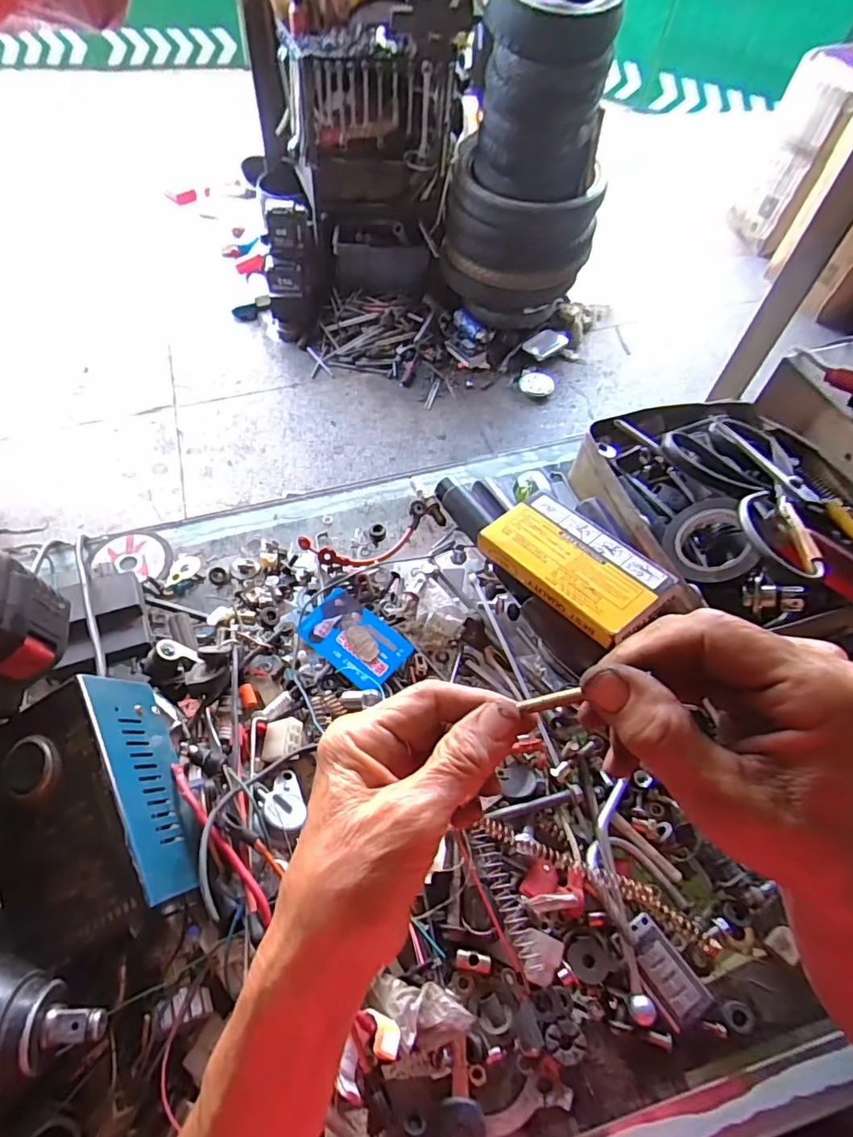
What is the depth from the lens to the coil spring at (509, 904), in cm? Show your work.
Edges: (473, 829), (539, 972)
Actual size across the view ≈ 10.0 cm
Size in the image = sqrt((539 - 473)^2 + (972 - 829)^2) = 157 px
Focal length ≈ 540 px
Depth = focal length * actual size / size in the image = 540 * 10.0 / 157 = 34.4 cm
